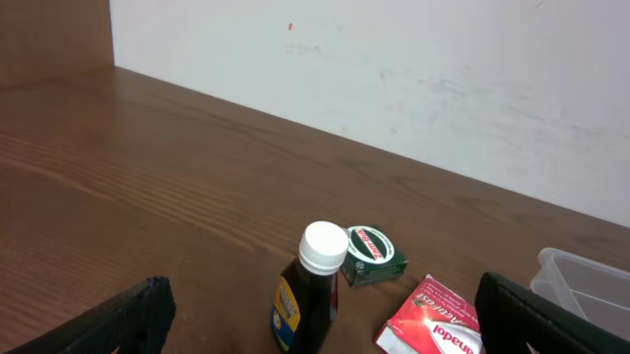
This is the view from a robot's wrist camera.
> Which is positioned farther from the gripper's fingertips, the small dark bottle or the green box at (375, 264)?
The green box
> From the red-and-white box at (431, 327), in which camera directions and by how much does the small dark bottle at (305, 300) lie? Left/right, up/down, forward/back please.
99 millimeters left, 41 millimeters up, 47 millimeters back
